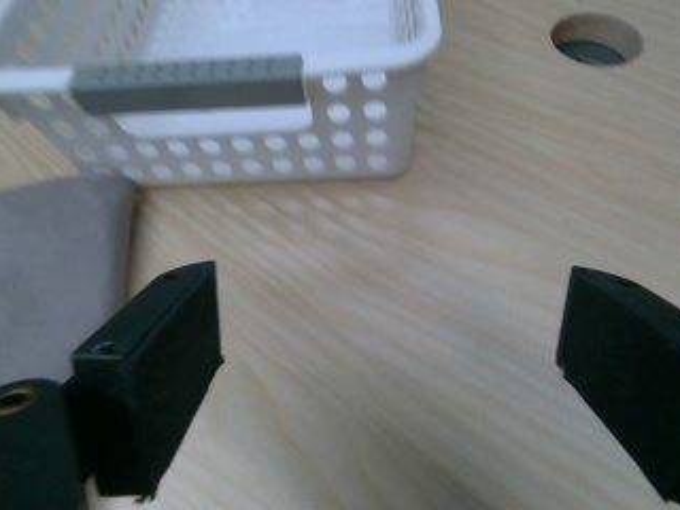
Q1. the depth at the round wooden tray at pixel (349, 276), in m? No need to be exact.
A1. Not visible.

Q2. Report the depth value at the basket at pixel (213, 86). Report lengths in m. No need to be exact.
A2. 0.15

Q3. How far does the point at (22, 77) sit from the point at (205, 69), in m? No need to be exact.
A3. 0.07

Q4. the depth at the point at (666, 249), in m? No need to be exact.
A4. 0.19

